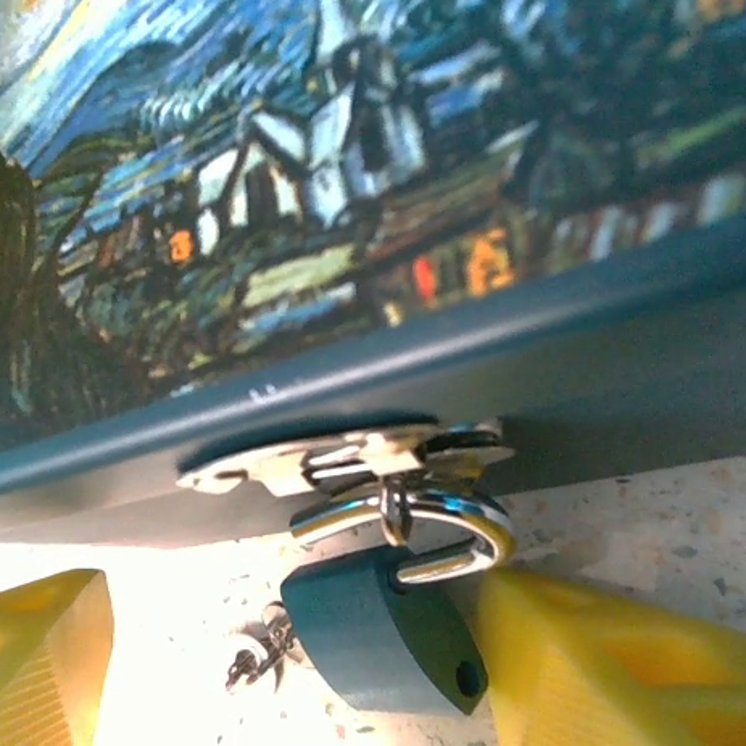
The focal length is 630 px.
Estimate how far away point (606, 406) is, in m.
0.060
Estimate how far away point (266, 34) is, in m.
0.050
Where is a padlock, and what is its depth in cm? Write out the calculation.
Pixel: (393, 648)
Edge pixels: (344, 556), (422, 712)
Size in the image = sqrt((422 - 344)**2 + (712 - 556)**2) = 174 px
Physical size ~ 2.4 cm
Distance from the camera = focal length * physical size / size in the image = 630 * 2.4 / 174 = 8.7 cm
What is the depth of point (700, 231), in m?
0.030
